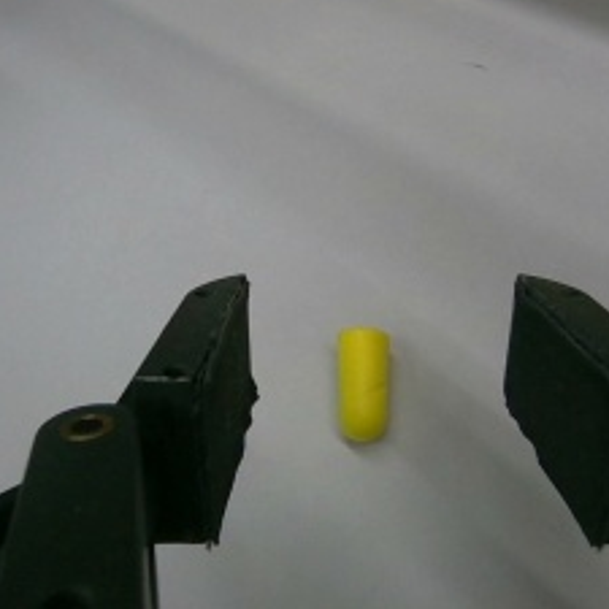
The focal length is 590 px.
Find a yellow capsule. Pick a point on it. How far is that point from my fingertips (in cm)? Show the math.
Where the fingertips would meet: at (375, 318), depth ≈ 11.2 cm
Yellow capsule: at (364, 342), depth ≈ 13.5 cm
Forward = object depth - fingertip depth = 13.5 - 11.2 = 2.3 cm
Right of the fingertips ≈ -0.1 cm
Down from the fingertips ≈ 0.7 cm
Straight-line distance = sqrt(forward^2 + right^2 + down^2) = sqrt(2.3^2 + (-0.1)^2 + 0.7^2) = 2.4 cm
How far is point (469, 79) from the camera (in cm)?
18.7
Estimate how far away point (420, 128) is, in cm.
17.9
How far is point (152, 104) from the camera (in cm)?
20.3
